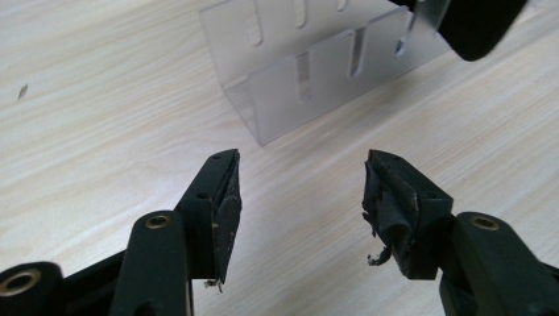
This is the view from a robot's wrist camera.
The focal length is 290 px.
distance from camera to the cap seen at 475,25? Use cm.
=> 15.5 centimeters
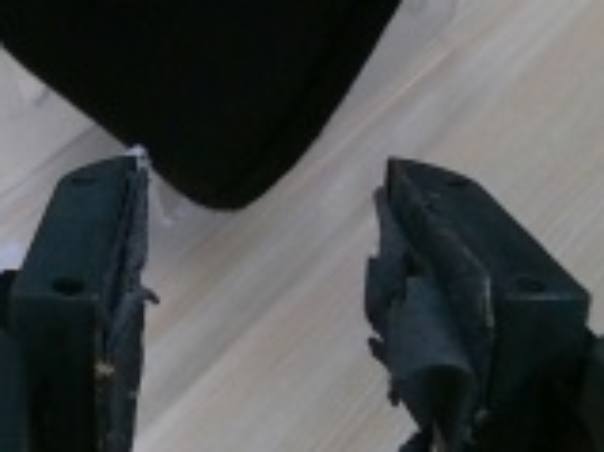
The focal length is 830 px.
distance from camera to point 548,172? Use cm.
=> 29.4 centimeters
